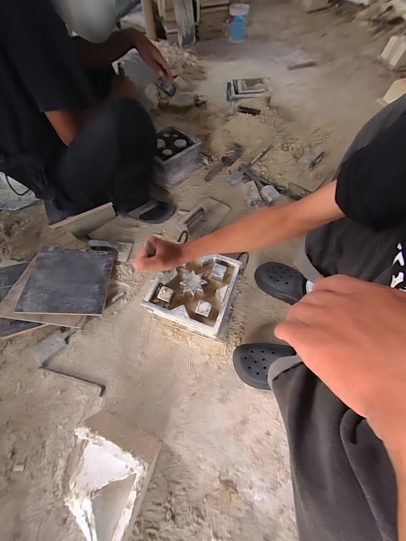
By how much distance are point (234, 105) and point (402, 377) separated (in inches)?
57.12

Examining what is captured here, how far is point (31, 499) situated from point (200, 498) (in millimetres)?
436

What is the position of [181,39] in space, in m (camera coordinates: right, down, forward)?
(-0.187, -2.032, 1.607)

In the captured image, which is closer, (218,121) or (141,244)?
(141,244)

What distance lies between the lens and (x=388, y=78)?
1478mm

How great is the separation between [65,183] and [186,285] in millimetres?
515

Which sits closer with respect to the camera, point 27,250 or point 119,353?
point 119,353

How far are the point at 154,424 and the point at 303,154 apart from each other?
1361 millimetres

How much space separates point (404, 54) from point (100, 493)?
10.644ft

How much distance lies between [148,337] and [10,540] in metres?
0.53

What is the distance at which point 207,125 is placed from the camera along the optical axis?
43.44 inches

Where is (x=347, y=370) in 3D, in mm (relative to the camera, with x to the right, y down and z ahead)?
(74, 51, 93)

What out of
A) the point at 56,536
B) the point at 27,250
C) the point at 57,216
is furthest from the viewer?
the point at 27,250

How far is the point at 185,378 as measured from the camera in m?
0.55

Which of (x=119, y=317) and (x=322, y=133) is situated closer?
(x=119, y=317)

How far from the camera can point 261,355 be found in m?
0.50

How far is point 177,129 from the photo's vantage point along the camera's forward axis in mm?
892

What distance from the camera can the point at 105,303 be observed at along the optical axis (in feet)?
2.13

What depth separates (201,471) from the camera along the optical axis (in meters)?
0.46

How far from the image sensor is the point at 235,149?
0.98 metres

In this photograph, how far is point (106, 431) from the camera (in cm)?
44.9

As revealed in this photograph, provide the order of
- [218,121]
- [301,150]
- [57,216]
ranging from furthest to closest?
1. [218,121]
2. [301,150]
3. [57,216]

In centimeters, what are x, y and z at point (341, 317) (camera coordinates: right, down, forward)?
(8.8, 3.0, 11.5)
